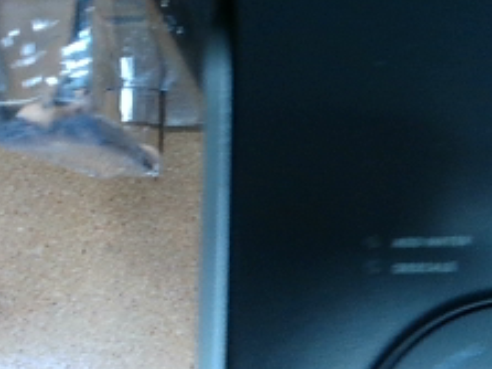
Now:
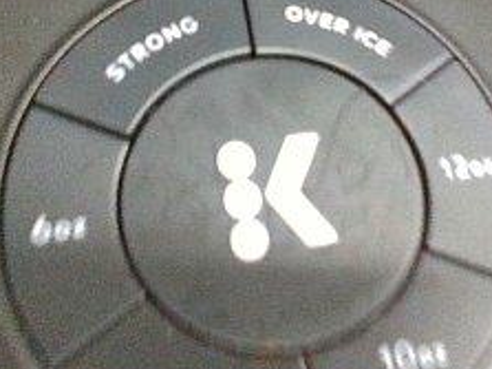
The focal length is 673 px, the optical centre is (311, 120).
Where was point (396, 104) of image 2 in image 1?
out of view
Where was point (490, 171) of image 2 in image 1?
out of view
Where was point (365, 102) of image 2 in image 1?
out of view
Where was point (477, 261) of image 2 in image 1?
out of view
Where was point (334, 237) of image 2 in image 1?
out of view
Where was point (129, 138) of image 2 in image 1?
out of view
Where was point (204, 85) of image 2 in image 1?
out of view
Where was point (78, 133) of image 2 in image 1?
out of view
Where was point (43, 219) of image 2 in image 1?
out of view
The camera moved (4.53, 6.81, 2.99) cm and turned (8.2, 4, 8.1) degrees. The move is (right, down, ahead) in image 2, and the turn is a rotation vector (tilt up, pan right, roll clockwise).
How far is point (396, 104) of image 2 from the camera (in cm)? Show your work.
Match in image 1: out of view, so can't triangulate
Estimated depth ≈ 9.2 cm
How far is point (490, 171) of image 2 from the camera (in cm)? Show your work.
Match in image 1: out of view, so can't triangulate
Estimated depth ≈ 9.2 cm
